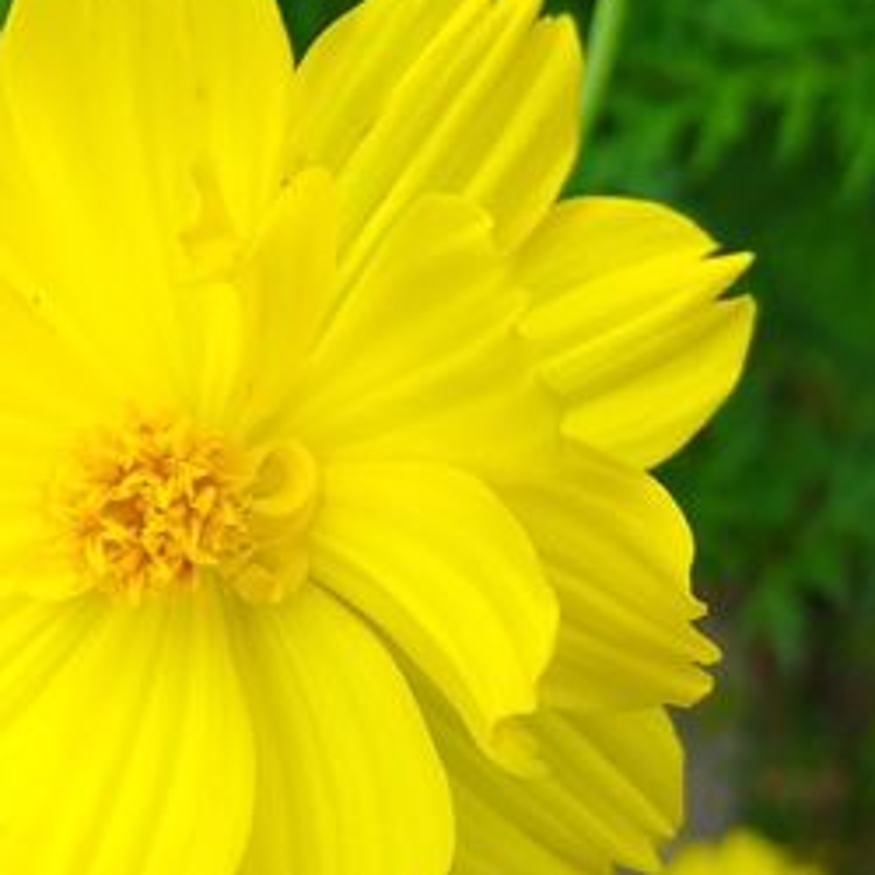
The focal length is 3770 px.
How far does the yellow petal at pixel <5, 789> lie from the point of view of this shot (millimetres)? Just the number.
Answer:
205
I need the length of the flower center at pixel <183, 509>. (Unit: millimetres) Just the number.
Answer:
14
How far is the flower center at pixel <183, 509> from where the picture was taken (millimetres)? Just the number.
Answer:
204
